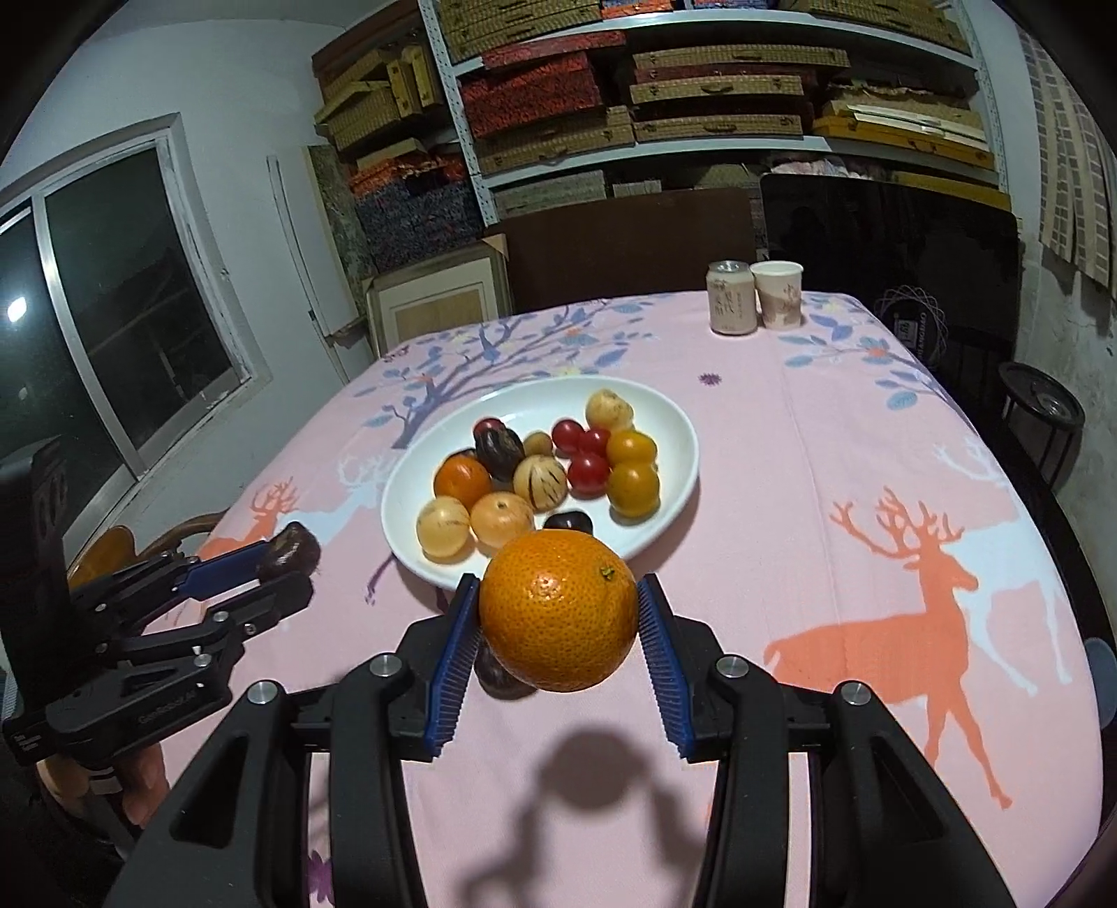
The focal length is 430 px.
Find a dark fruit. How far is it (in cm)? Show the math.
Position in the image: (498, 445)
Edges: (482, 429), (515, 468)
Size in the image = √((515 - 482)² + (468 - 429)²) = 51 px
True size ≈ 4.1 cm
Distance from the camera = focal length × true size / size in the image = 430 × 4.1 / 51 = 34.6 cm
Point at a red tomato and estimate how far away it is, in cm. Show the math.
Position in the image: (587, 474)
Edges: (588, 453), (588, 497)
Size in the image = 497 - 453 = 44 px
True size ≈ 3.3 cm
Distance from the camera = focal length × true size / size in the image = 430 × 3.3 / 44 = 32.2 cm
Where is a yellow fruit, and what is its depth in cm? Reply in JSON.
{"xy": [556, 606], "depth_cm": 10.4}
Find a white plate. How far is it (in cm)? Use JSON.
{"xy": [533, 405], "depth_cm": 43.4}
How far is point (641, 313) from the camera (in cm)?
62.5
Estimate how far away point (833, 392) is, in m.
0.367
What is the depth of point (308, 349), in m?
1.392
